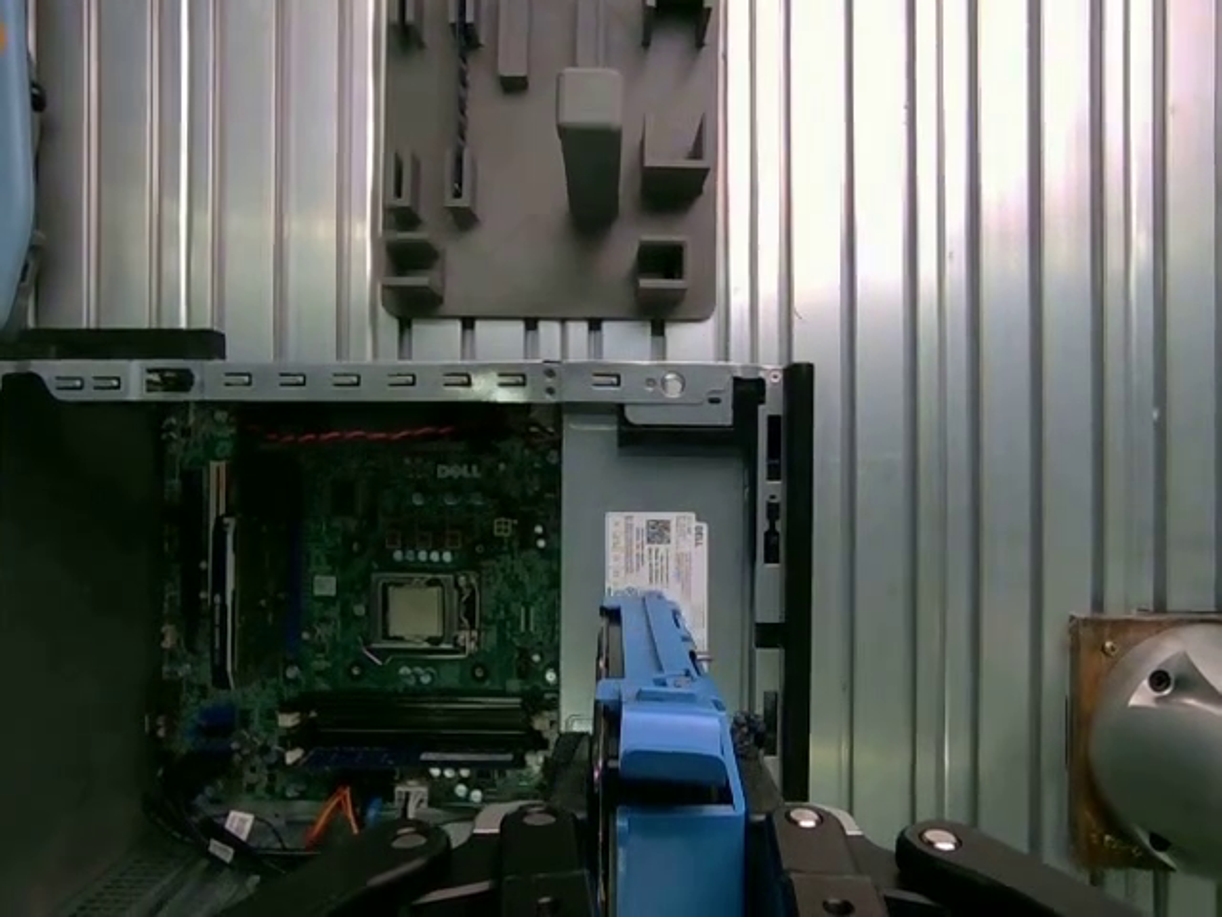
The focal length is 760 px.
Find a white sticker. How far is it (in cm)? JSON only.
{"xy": [652, 545], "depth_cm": 31.5}
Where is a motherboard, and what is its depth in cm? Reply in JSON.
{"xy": [363, 602], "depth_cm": 45.4}
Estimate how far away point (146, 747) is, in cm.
43.8
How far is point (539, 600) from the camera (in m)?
0.456
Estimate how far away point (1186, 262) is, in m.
0.472
